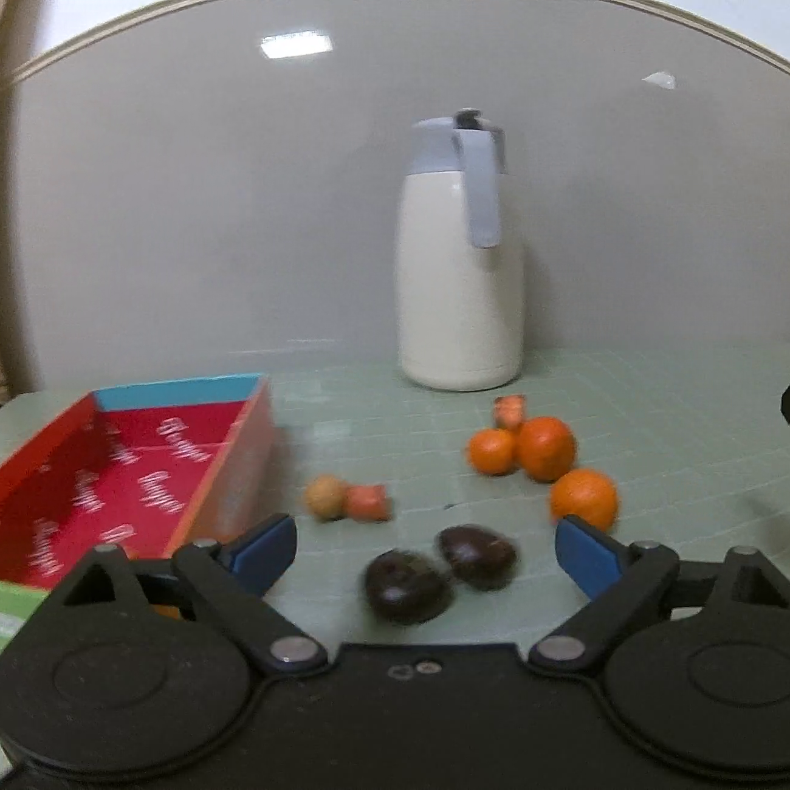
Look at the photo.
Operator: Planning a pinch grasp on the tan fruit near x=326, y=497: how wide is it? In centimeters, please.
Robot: roughly 2.5cm
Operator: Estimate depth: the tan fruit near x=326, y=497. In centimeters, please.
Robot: roughly 25.1cm
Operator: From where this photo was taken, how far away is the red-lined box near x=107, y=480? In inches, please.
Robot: roughly 11.2in
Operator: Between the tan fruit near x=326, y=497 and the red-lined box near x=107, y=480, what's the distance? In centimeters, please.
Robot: roughly 19.5cm
